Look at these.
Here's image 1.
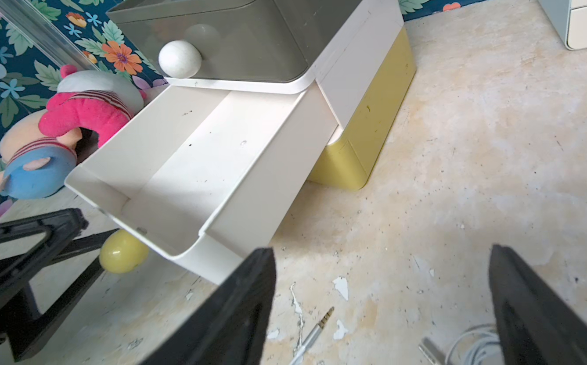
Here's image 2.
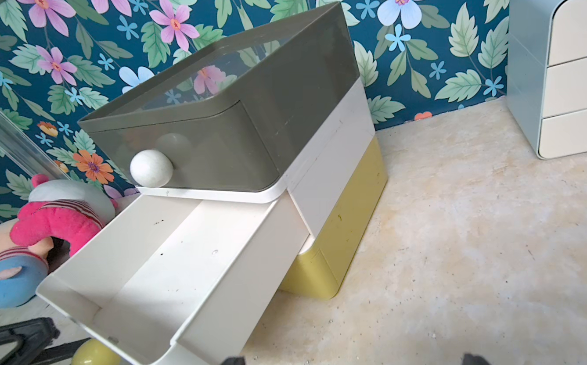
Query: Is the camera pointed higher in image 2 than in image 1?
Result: Yes
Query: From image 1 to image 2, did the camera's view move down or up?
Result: Up
